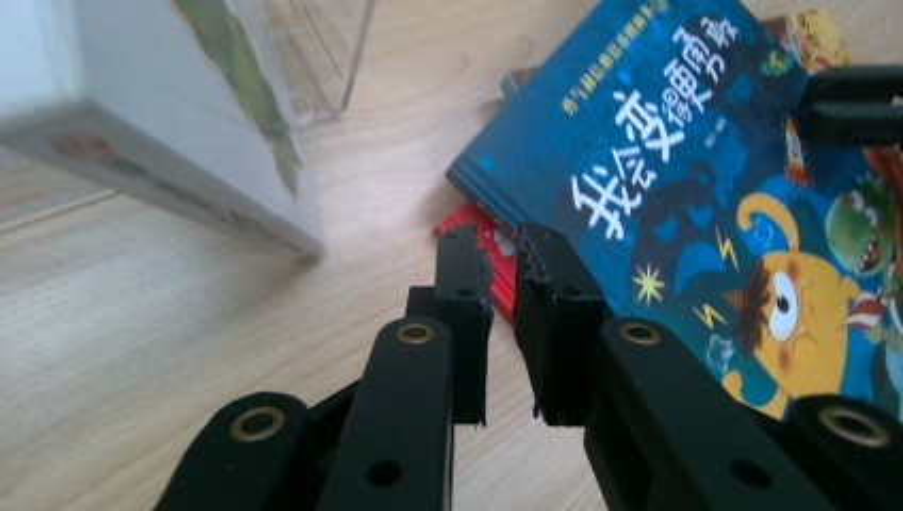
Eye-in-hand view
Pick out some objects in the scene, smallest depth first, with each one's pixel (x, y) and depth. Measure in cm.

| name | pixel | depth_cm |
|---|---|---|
| black plastic part | [701, 450] | 6.0 |
| black plastic part | [852, 450] | 6.3 |
| black plastic part | [397, 441] | 6.3 |
| black plastic part | [256, 452] | 6.3 |
| white box | [184, 107] | 8.5 |
| black plastic part | [559, 309] | 9.2 |
| black plastic part | [446, 265] | 11.2 |
| red book | [501, 250] | 20.6 |
| clear acrylic stand | [316, 45] | 21.2 |
| blue children's book | [659, 137] | 22.9 |
| black plastic part | [840, 105] | 24.7 |

